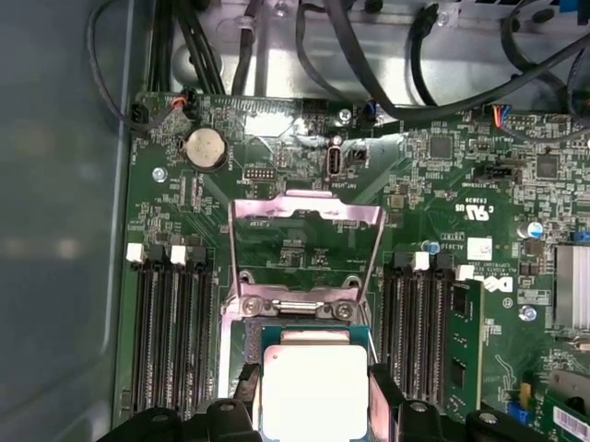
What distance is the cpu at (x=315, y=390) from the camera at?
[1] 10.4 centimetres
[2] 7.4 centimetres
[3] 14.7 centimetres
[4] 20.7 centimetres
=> [3]
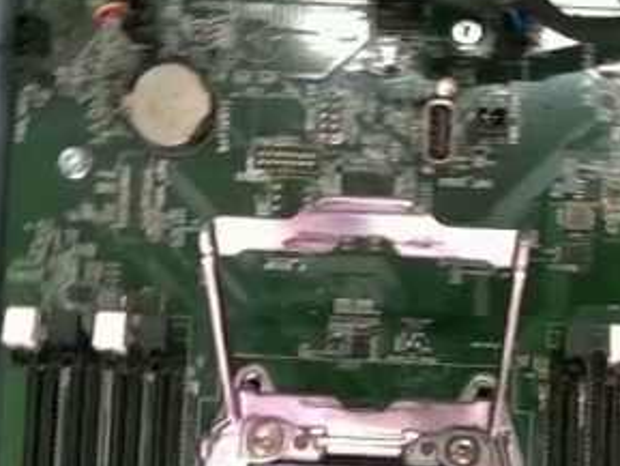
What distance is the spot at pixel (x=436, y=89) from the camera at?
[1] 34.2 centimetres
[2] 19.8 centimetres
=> [2]
